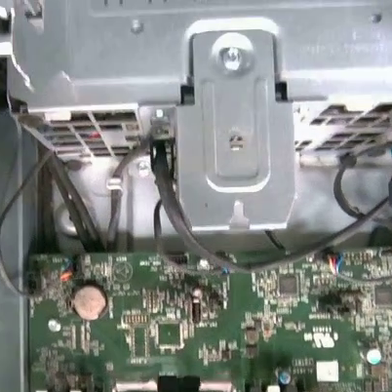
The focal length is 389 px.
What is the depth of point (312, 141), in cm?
22.4
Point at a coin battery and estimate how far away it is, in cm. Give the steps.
Position in the image: (90, 301)
Endpoints: (71, 302), (107, 302)
Size in pixels = 107 - 71 = 36 px
Actual size ≈ 2.2 cm
Depth = focal length × actual size / size in pixels = 389 × 2.2 / 36 = 23.8 cm
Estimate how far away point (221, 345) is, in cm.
23.8
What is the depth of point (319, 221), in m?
0.250
